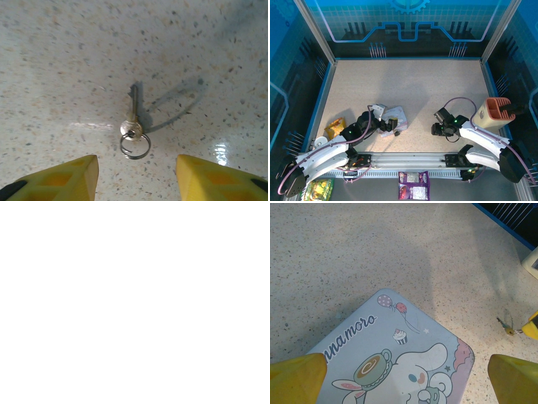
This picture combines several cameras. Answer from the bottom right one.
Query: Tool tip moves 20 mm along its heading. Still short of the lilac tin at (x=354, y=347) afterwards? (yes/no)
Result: yes
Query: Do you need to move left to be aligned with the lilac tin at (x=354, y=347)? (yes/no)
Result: yes
